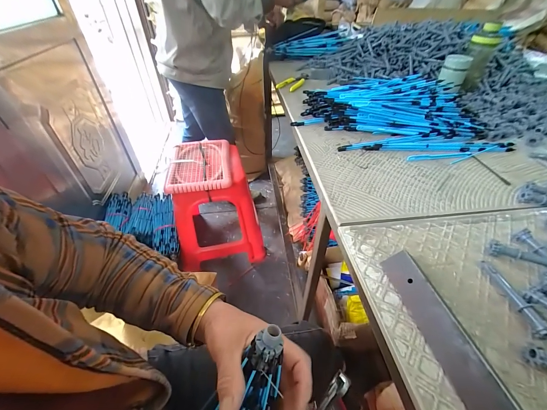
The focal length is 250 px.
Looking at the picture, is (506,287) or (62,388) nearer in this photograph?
(62,388)

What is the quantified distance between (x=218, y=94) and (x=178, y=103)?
125.6 cm

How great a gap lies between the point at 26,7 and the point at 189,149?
74.6 cm

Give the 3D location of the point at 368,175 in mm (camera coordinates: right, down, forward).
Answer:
(180, -55, 469)

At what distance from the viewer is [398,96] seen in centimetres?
59.1

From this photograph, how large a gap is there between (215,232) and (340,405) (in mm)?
916

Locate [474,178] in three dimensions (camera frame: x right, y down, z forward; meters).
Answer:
(0.377, -0.050, 0.466)

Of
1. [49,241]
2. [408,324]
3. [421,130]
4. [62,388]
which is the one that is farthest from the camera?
[421,130]

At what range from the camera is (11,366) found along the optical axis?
0.133m

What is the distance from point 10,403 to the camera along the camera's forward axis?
137 mm

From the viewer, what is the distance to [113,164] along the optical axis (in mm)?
1405

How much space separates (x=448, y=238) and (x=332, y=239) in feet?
2.393

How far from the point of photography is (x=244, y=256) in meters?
1.206

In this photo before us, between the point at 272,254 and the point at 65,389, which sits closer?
the point at 65,389

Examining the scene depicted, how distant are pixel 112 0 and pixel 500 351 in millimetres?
2307

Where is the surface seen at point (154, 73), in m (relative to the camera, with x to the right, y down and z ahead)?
(-0.924, -1.025, 1.929)

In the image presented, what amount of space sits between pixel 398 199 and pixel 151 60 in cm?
209.8

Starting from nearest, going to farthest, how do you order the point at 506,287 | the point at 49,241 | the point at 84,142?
1. the point at 49,241
2. the point at 506,287
3. the point at 84,142

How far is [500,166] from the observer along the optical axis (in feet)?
1.622

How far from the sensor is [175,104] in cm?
217.7

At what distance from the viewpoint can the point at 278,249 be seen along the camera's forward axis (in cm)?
125.6

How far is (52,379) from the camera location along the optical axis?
148mm

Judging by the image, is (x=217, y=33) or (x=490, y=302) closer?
(x=490, y=302)
